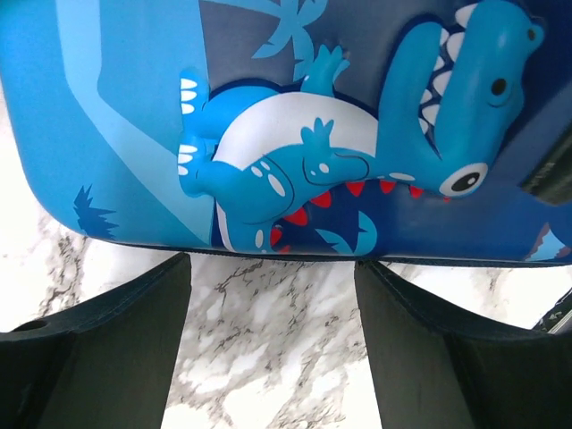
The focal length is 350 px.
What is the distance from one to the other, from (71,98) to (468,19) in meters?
0.100

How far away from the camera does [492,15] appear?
7.8 cm

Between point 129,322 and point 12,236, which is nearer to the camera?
point 129,322

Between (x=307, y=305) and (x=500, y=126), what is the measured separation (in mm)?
121

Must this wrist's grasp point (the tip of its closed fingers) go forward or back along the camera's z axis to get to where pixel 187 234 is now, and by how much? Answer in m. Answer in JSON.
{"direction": "back", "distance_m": 0.040}

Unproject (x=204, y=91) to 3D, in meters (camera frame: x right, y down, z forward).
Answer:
(-0.022, -0.033, 0.090)

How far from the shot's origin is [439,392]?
6.9 centimetres

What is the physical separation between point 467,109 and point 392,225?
0.037 m

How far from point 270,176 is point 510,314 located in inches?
6.61

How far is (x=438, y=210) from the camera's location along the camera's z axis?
10.2 cm

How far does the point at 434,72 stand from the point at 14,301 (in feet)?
0.670

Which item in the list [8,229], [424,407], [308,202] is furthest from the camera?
[8,229]

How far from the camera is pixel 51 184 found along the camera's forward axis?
10.4 centimetres

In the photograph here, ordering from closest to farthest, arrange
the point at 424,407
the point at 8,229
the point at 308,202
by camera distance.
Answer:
the point at 424,407 < the point at 308,202 < the point at 8,229

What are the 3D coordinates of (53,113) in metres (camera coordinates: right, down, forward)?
(-0.064, -0.029, 0.094)

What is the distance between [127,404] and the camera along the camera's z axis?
90mm

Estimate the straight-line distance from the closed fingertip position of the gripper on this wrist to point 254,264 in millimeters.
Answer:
23

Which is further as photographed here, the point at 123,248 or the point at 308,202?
the point at 123,248

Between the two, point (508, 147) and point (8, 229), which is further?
point (8, 229)

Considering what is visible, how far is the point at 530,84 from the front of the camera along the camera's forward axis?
0.085 meters

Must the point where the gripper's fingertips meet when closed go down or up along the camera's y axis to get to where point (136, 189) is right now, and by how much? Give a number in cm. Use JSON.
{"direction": "up", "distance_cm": 2.7}

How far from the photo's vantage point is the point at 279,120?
0.293ft

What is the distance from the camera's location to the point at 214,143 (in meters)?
0.094

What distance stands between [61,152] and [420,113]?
0.324 feet

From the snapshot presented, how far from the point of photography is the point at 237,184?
9.6cm

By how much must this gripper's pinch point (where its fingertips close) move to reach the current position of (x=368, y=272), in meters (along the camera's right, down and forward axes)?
(0.036, 0.001, -0.021)

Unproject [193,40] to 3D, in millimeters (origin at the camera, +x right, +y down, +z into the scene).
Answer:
(-23, -44, 85)
